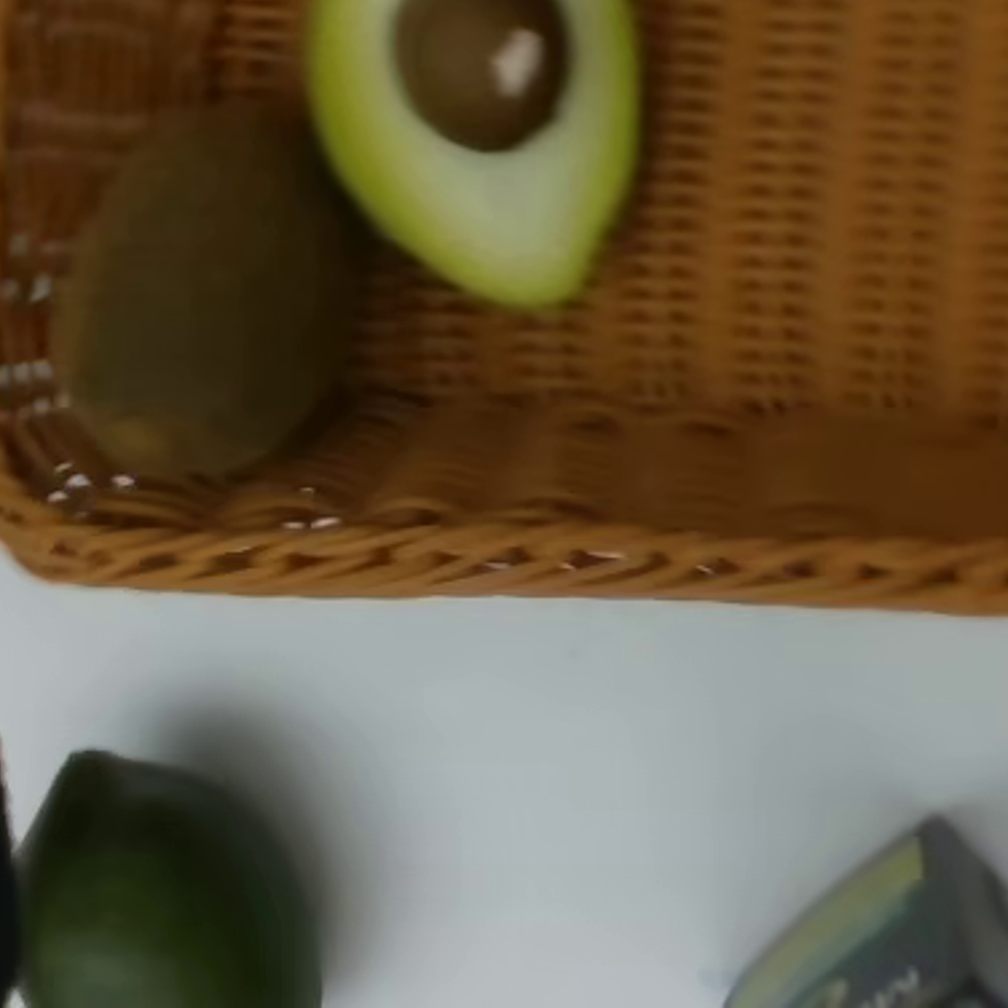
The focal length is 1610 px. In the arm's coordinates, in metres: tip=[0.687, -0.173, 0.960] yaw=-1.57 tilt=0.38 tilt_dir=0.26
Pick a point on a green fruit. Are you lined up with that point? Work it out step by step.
Green fruit: pixel (162, 904)
Spot straight below the gripper: (683, 539)
Offset right in the image ≈ -0.098 m
Offset up in the image ≈ -0.070 m
Image right, in the arm's axes = (cos(yaw), sin(yaw)) = (cos(-1.57), sin(-1.57)) = (0.001, -1.000)
Image up, in the arm's axes = (-sin(yaw), cos(yaw)) = (1.000, 0.001)
Move = offset right * image right + offset up * image up = -0.098 * (0.001, -1.000) + (-0.070) * (1.000, 0.001) = (-0.070, 0.098) m
Target = tip + move = (0.687, -0.173) + (-0.070, 0.098) = (0.617, -0.075) m
Distance to move = sqrt((-0.070)^2 + 0.098^2) = 0.120 m
Lined up (within 0.02 m)? 0.120 >= 0.02, so no
